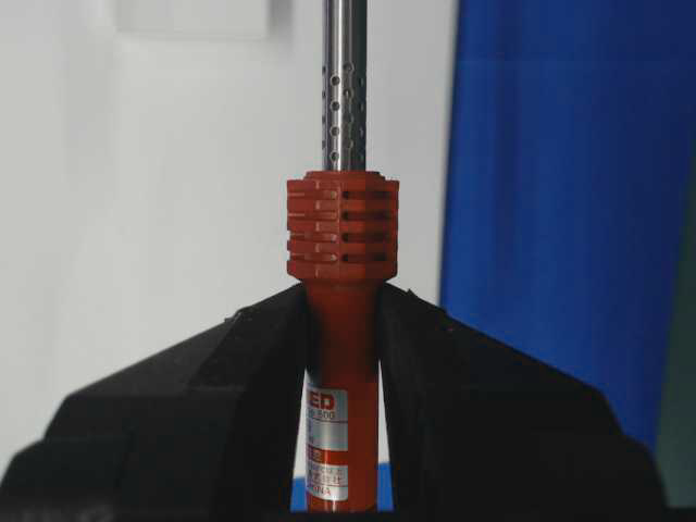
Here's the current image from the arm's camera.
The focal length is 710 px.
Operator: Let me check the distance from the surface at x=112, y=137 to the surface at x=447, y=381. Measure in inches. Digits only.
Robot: 9.1
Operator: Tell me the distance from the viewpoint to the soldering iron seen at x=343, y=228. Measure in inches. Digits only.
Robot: 5.7
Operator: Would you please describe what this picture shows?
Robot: A dark two-fingered gripper is holding a soldering iron by its handle, with its perforated shaft pointing up, in front of a white and blue background.
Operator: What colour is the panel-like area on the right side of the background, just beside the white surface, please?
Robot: It is blue.
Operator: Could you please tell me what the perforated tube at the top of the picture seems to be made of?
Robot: It seems to be made of shiny metal.
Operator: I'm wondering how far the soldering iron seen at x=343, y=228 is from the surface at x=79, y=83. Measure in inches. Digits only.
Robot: 6.9
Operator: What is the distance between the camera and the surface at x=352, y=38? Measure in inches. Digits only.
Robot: 6.0
